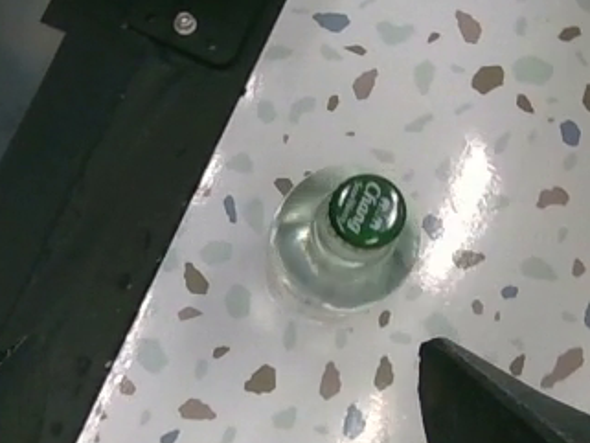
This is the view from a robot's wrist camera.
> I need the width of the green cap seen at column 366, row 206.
2.6 cm
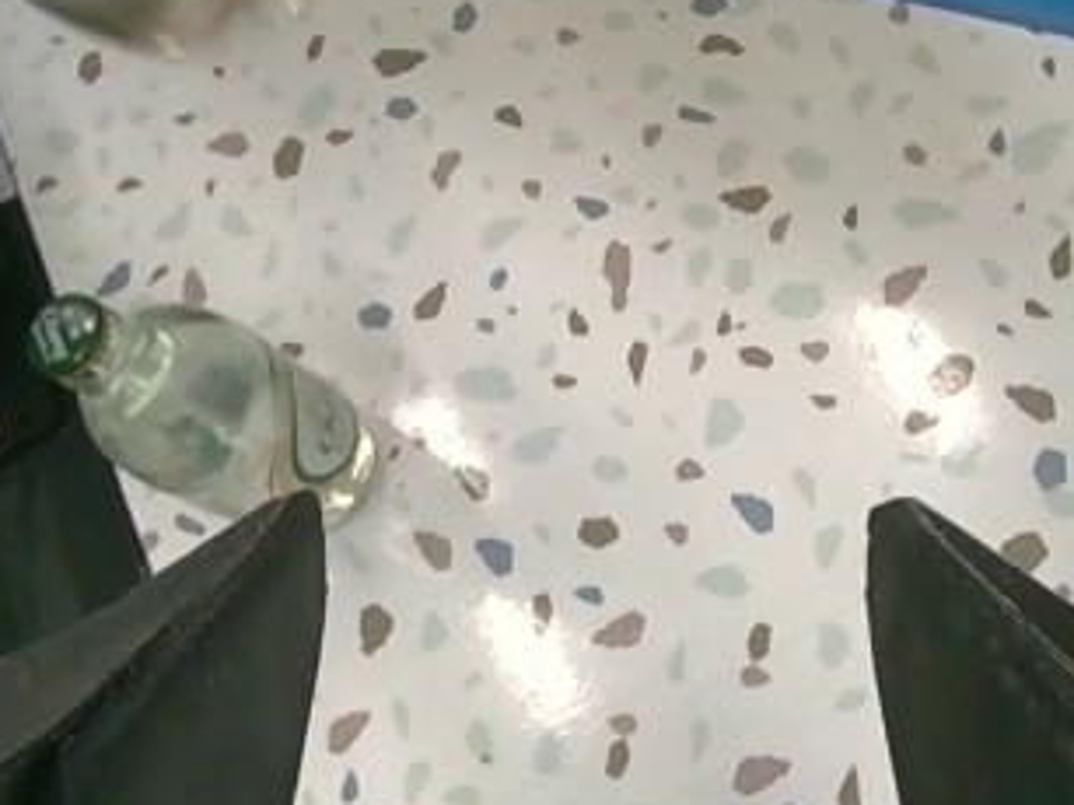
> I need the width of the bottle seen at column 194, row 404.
6.0 cm
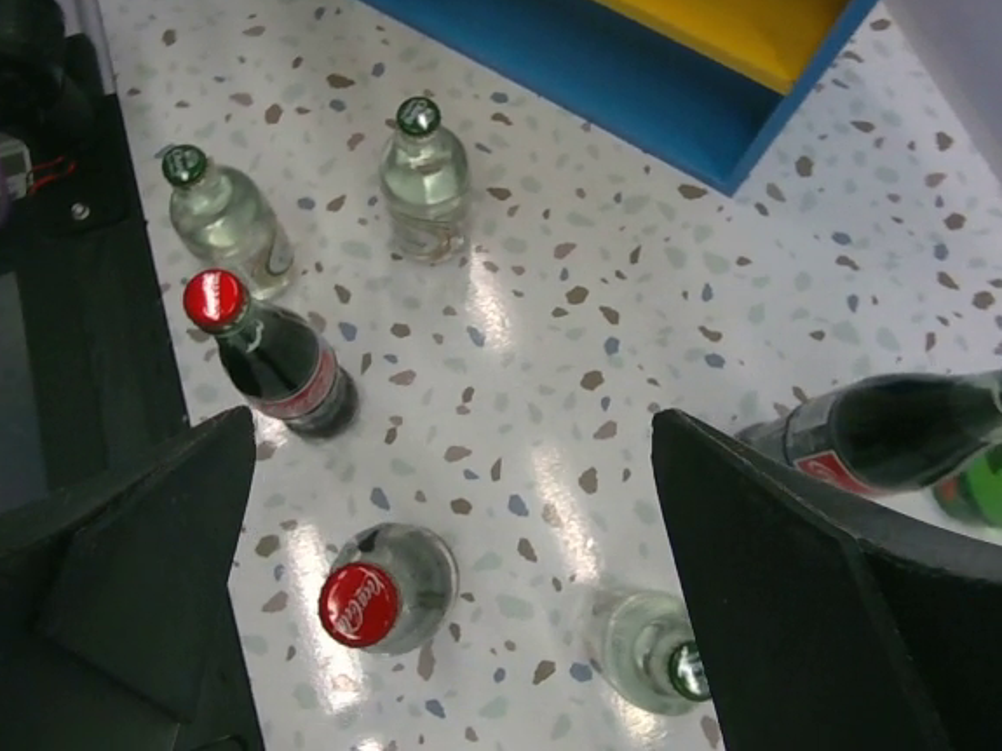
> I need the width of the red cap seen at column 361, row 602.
2.6 cm
